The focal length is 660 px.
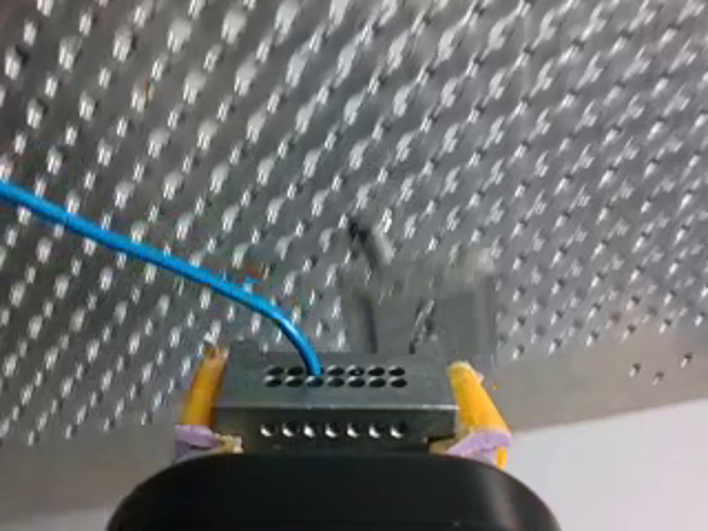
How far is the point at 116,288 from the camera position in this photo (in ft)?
0.98

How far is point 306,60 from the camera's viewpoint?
0.843ft

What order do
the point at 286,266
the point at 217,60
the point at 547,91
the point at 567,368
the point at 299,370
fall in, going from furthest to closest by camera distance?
the point at 567,368, the point at 286,266, the point at 547,91, the point at 217,60, the point at 299,370

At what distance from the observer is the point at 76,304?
301mm

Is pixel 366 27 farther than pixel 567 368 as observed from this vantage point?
No

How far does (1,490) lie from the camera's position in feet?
1.18

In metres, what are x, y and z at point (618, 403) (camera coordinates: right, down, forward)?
(0.153, 0.080, 0.391)

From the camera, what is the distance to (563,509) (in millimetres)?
448

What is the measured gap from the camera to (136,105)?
256 mm

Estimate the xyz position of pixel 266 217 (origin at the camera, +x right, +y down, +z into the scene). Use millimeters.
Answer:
(-38, -21, 291)

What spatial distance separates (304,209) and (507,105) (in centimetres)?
9.5

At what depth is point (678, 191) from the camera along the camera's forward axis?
0.32 meters

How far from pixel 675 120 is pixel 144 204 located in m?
0.23

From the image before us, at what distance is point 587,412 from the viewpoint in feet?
1.29

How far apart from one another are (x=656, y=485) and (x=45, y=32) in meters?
0.44

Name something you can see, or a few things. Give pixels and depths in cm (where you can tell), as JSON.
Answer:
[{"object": "blue cable", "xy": [78, 224]}, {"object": "perforated table", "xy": [576, 133], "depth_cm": 29.2}, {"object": "connector", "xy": [337, 408], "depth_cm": 11.6}, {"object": "small blurred fitting", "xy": [421, 304], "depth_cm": 18.6}]

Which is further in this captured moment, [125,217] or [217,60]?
[125,217]

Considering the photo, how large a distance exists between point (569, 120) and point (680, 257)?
0.344 ft
